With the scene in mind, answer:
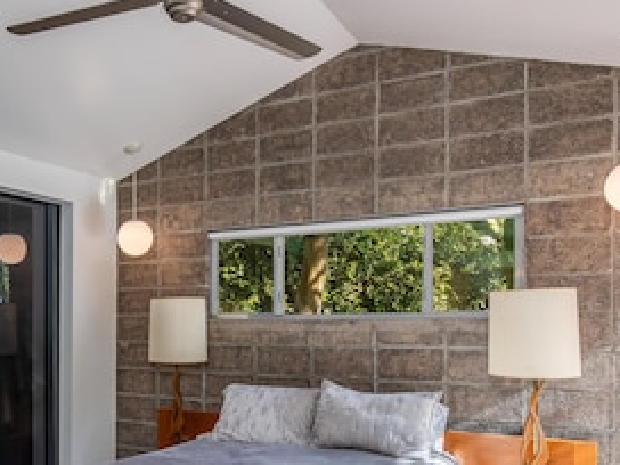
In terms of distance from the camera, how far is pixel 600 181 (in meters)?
4.09

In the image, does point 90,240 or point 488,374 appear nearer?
point 488,374

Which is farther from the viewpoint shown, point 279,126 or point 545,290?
point 279,126

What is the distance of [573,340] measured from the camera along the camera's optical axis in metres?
3.69

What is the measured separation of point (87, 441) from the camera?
15.7 feet

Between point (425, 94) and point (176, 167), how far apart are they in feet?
5.85

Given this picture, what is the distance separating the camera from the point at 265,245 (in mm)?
4870

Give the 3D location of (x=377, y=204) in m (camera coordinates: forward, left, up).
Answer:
(4.54, -0.38, 0.16)

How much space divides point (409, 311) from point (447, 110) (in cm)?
120

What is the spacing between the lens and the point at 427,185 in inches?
175

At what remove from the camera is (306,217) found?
4705mm

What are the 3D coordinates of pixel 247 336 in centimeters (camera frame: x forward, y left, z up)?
(475, 44, -72)

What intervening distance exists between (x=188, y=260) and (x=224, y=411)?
1.30 meters

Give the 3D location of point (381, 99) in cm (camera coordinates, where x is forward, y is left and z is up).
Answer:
(458, -40, 80)

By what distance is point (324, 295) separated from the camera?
183 inches

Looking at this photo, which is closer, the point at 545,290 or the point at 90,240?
the point at 545,290

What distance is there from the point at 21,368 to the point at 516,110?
347 centimetres

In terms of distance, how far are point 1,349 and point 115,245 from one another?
4.42 feet

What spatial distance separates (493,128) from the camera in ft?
14.2

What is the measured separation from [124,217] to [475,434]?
9.64 feet

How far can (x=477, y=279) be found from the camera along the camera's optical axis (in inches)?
170
